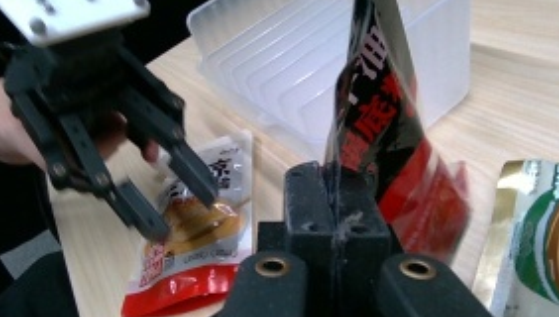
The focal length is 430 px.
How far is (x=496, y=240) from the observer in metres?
0.223

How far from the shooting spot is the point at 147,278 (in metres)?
0.285

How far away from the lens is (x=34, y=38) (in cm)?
21.0

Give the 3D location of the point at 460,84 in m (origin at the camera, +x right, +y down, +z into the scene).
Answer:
(0.126, -0.052, 0.301)

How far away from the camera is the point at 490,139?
281mm

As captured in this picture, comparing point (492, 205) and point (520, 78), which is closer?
point (492, 205)

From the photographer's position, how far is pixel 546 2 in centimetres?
37.2

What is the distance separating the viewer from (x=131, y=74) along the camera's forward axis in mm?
277

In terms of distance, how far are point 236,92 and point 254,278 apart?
0.300 metres

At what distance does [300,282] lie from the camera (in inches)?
2.59

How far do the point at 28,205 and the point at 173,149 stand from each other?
3.727 ft

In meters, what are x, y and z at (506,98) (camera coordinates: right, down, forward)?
(0.160, -0.043, 0.305)

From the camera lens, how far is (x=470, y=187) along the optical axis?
25.9 centimetres

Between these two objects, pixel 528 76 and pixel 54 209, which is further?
pixel 54 209

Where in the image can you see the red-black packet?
(377, 113)

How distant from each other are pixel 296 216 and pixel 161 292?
0.697 feet

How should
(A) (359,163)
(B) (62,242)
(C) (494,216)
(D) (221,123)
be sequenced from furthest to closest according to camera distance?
(D) (221,123)
(B) (62,242)
(C) (494,216)
(A) (359,163)

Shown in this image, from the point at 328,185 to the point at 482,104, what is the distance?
256 mm
